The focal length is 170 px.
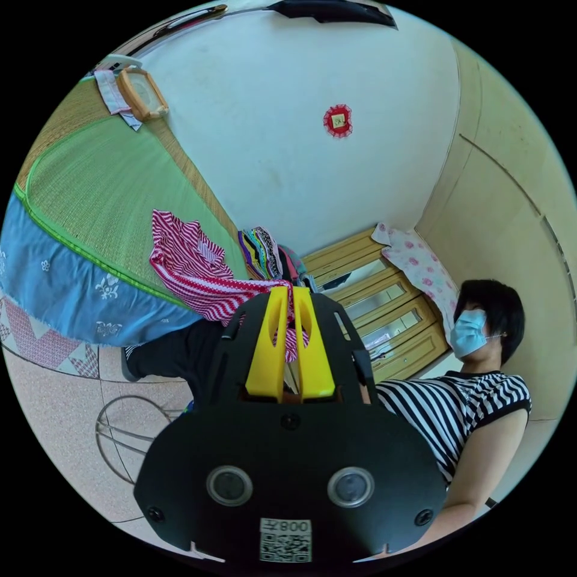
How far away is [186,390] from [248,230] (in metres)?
1.484

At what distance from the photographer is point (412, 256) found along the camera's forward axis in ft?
6.533

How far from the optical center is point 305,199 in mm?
1614

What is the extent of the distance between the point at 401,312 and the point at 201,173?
8.475 ft

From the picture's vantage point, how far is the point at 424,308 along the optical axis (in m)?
1.822

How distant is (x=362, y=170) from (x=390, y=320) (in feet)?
5.896

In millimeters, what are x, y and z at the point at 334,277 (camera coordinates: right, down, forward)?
(589, -242, 2260)

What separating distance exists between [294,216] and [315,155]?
71.5cm

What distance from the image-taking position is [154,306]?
1.299ft

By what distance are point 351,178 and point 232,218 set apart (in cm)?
132.8

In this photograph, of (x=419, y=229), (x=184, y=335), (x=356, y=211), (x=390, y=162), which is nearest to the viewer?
(x=184, y=335)

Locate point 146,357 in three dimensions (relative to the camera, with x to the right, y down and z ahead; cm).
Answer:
(-55.2, 24.0, 47.6)

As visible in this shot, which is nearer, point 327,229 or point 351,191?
point 351,191

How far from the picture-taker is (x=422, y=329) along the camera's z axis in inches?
69.00

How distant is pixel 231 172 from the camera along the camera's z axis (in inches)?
43.33

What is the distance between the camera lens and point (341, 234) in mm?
2337

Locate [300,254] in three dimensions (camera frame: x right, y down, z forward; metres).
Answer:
(0.130, -0.603, 2.470)

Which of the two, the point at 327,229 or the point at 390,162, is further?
the point at 327,229

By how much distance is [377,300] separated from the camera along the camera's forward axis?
2.042 m

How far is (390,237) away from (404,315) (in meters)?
1.179

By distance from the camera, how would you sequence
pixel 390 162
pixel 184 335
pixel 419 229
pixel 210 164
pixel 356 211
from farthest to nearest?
pixel 419 229 → pixel 356 211 → pixel 390 162 → pixel 210 164 → pixel 184 335

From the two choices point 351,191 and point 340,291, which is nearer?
point 351,191

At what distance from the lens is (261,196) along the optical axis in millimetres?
1412
